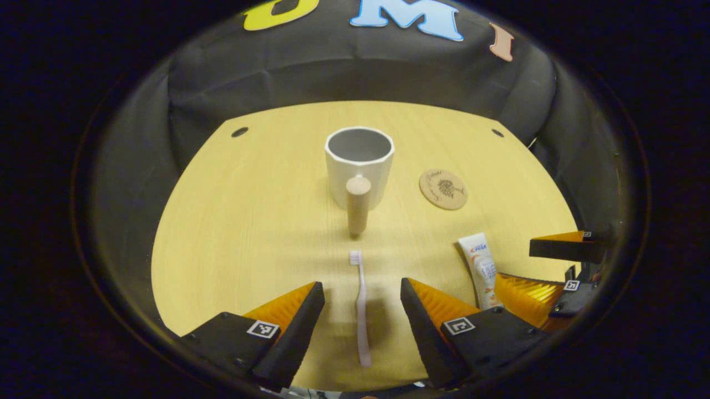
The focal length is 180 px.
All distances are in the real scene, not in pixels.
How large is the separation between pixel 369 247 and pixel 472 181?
0.254 m

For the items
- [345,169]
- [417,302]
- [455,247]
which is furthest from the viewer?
[455,247]

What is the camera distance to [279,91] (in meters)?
0.447

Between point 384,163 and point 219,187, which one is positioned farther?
point 219,187

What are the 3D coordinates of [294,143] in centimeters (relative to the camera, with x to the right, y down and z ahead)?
(-13.3, -14.9, 34.5)

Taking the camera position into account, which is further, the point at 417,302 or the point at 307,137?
the point at 307,137

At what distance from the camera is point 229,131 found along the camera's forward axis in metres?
0.409

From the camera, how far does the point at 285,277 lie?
190mm

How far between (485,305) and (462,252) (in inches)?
3.93

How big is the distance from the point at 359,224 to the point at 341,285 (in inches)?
3.39

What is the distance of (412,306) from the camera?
10.2 centimetres

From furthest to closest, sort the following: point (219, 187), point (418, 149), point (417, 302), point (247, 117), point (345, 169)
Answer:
point (247, 117) → point (418, 149) → point (219, 187) → point (345, 169) → point (417, 302)

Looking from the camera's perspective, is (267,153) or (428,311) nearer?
(428,311)

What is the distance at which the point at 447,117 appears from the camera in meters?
0.468

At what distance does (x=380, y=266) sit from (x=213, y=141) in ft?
1.939

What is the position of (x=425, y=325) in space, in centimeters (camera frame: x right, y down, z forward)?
(3.9, 7.7, 7.2)

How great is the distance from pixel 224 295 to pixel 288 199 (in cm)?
19.5

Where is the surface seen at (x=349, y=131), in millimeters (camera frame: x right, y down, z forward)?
(-8, -105, 207)

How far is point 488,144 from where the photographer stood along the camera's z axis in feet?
1.289

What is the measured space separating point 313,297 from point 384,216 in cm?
16.2

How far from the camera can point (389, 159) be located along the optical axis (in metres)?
0.184

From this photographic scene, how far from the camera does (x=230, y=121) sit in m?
0.464

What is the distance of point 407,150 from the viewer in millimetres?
339
